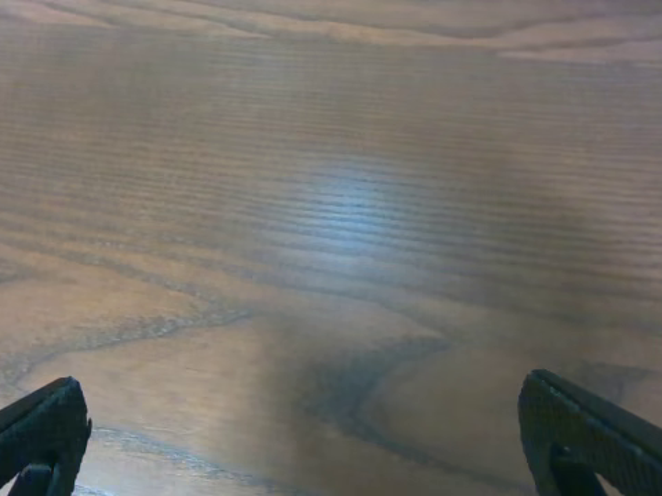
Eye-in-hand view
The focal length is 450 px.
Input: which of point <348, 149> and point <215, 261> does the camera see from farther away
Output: Point <348, 149>.
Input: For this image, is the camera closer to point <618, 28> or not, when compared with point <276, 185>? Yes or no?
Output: No.
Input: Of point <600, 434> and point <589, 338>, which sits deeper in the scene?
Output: Point <589, 338>.
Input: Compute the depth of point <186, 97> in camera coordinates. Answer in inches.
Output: 10.0in.
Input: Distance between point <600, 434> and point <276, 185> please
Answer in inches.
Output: 7.1in.
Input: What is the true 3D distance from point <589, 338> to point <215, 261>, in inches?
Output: 6.4in.
